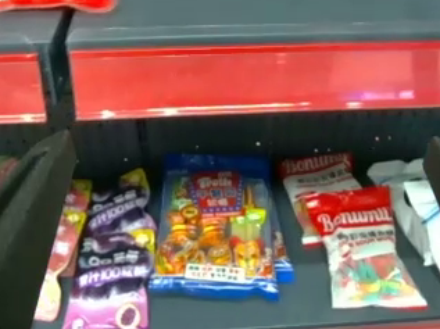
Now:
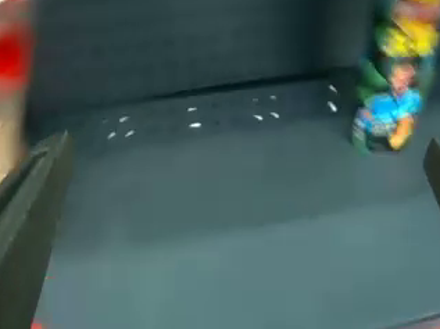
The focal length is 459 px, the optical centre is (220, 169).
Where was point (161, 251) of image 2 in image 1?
out of view
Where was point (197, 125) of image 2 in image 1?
out of view
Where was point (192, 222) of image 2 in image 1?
out of view
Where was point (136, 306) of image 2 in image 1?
out of view
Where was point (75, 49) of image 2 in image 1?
out of view
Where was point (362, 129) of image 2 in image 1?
out of view
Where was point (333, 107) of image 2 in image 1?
out of view
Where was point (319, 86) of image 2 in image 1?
out of view
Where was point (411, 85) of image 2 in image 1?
out of view
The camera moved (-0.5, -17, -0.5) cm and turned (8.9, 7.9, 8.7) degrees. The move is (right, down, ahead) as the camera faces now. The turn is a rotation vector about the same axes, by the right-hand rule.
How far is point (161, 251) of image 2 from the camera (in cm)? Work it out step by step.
Same point in image 1: out of view, so can't triangulate
Depth by eye ≈ 37.2 cm
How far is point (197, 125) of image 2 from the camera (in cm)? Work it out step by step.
Same point in image 1: out of view, so can't triangulate
Depth by eye ≈ 50.0 cm
